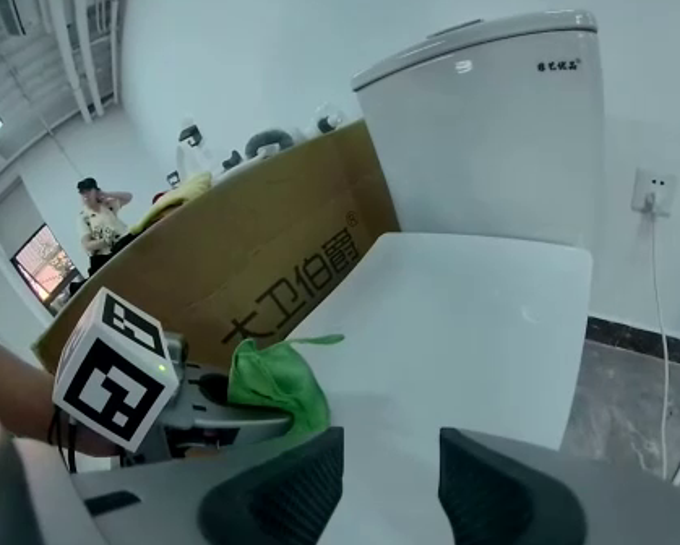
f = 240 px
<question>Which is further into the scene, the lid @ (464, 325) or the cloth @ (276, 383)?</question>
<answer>lid</answer>
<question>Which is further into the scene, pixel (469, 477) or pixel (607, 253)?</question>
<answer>pixel (607, 253)</answer>
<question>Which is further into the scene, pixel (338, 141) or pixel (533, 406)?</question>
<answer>pixel (338, 141)</answer>
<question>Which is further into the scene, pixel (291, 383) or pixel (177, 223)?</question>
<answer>pixel (177, 223)</answer>
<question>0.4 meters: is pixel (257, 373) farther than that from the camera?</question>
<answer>no</answer>
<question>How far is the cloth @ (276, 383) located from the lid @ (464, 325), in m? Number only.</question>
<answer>0.208</answer>
